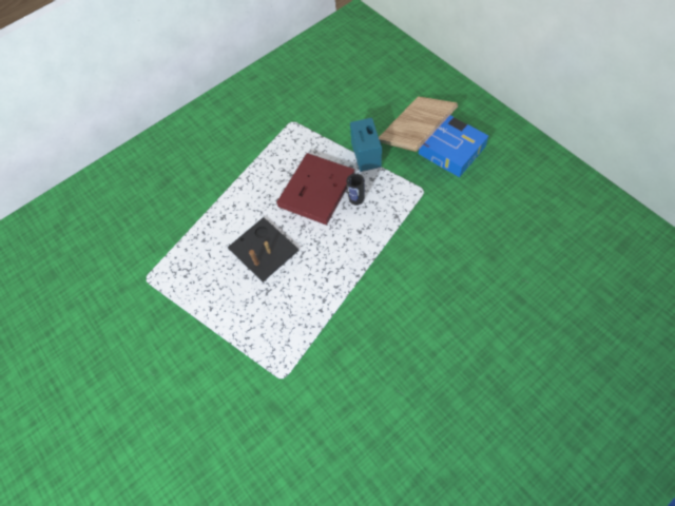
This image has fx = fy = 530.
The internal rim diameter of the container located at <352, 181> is 0.9 in.
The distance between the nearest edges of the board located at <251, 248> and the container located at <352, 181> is 5.2 in.
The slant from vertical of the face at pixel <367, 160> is 0 deg.
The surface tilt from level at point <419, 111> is 23 deg.
